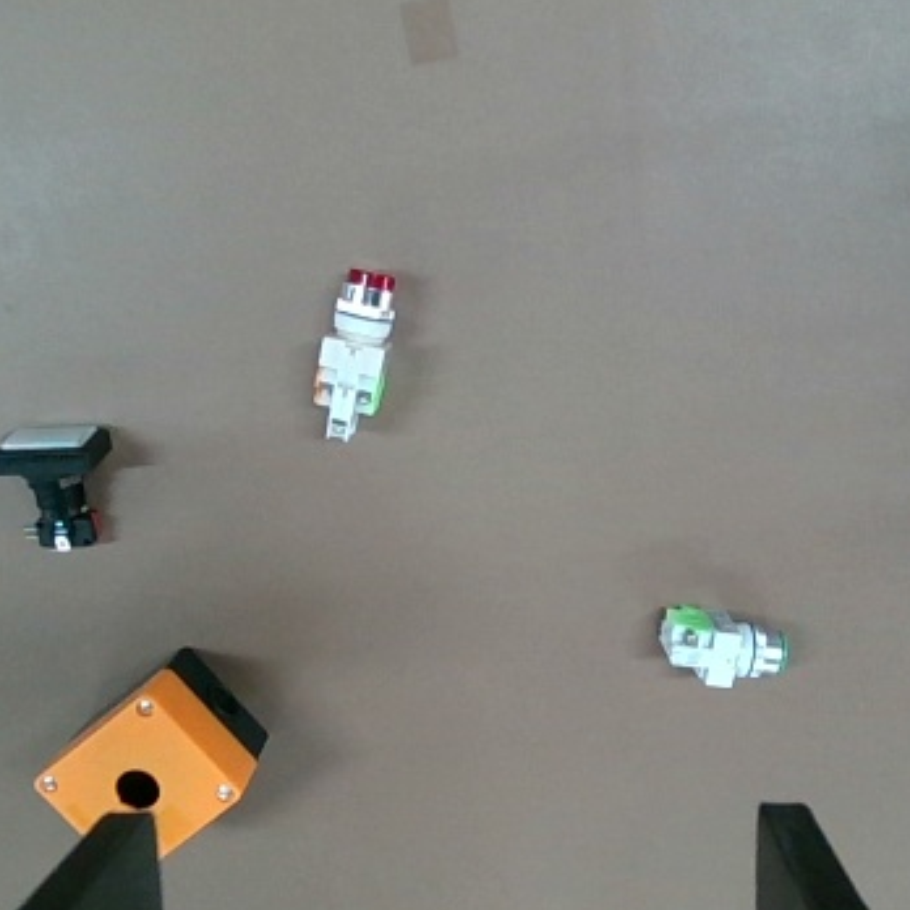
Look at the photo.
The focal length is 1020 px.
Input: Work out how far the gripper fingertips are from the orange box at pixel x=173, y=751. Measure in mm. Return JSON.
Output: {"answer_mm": 371}
